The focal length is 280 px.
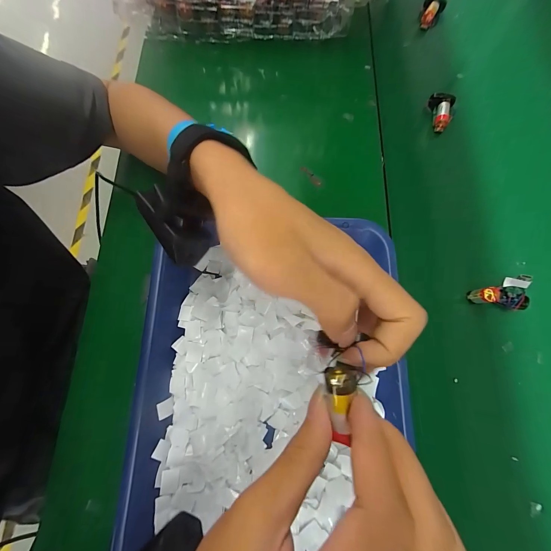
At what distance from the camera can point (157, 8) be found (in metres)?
0.388

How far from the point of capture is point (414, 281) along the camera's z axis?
29.33 inches

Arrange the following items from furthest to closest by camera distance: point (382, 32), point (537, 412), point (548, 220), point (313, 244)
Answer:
point (537, 412)
point (548, 220)
point (382, 32)
point (313, 244)

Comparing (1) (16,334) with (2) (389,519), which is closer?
(2) (389,519)

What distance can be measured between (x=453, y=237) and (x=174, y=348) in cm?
66.7

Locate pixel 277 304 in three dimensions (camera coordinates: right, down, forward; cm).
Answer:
(0.2, 3.0, 28.9)

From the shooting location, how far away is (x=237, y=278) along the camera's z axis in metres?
0.303

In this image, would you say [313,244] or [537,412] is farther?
[537,412]

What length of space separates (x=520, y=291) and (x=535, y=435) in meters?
0.532

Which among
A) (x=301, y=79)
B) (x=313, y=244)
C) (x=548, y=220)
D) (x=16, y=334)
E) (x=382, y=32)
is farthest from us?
(x=548, y=220)

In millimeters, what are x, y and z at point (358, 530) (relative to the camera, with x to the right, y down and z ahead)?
(26, 80, 88)

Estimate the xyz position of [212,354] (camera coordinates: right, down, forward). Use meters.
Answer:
(-0.063, 0.080, 0.282)

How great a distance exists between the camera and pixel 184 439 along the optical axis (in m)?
0.264

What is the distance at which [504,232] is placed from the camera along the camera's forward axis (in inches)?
24.11

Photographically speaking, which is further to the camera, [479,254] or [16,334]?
[479,254]

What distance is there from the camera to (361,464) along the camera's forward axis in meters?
0.102

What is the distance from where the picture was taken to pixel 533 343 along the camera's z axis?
2.126 ft

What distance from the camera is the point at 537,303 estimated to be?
63.9cm

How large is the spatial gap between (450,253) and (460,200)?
0.137m

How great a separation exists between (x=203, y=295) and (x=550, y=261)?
73.3cm

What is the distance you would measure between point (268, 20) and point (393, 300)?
17.80 inches

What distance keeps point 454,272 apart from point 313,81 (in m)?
0.554

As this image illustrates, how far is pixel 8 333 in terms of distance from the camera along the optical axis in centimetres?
25.8
